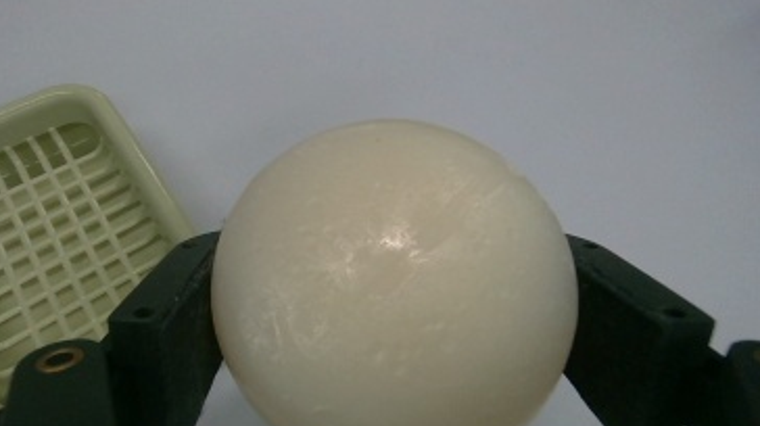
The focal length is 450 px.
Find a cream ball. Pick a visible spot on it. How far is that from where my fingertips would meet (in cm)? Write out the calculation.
Where the fingertips would meet: at (372, 264), depth ≈ 11.4 cm
Cream ball: at (393, 282), depth ≈ 6.8 cm
Forward = object depth − fingertip depth = 6.8 − 11.4 = -4.6 cm
Right of the fingertips ≈ -0.1 cm
Down from the fingertips ≈ 0.0 cm
Straight-line distance = √(forward² + right² + down²) = √((-4.6)² + (-0.1)² + 0.0²) = 4.6 cm
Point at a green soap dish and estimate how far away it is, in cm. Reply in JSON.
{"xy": [36, 218], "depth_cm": 16.8}
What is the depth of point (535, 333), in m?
0.069
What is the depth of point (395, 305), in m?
0.067
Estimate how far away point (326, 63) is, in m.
0.238
